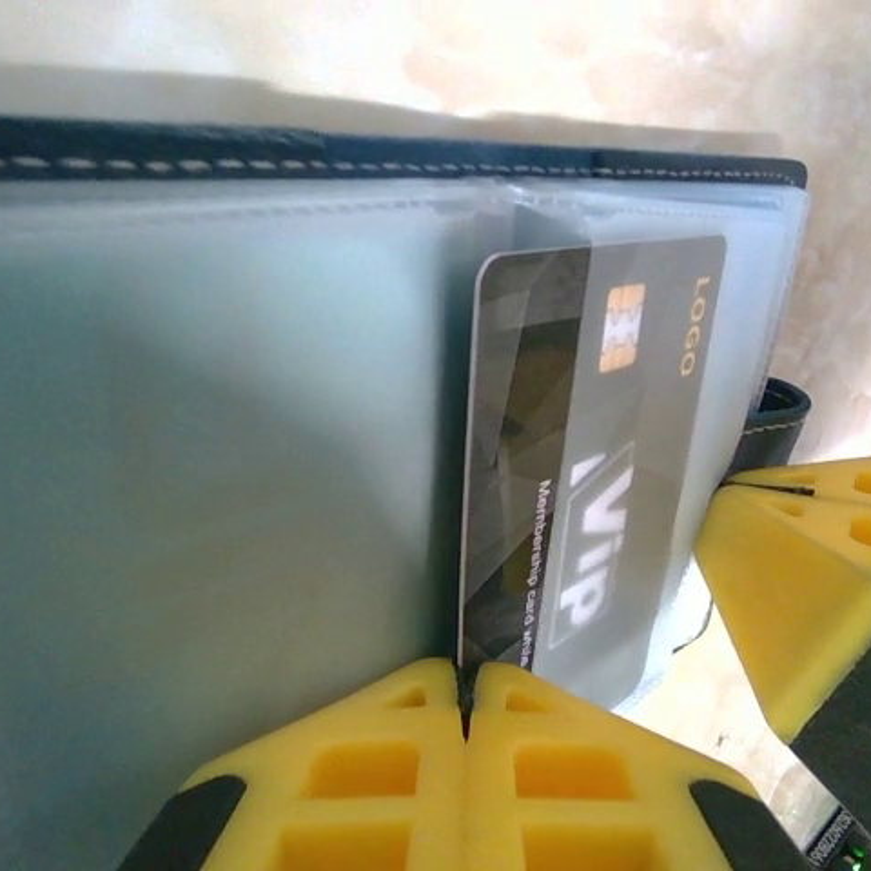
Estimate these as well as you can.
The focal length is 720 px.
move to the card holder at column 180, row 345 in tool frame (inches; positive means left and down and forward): +0.9, -2.1, -0.6
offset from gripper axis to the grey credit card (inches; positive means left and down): -0.6, -1.8
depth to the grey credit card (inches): 3.4
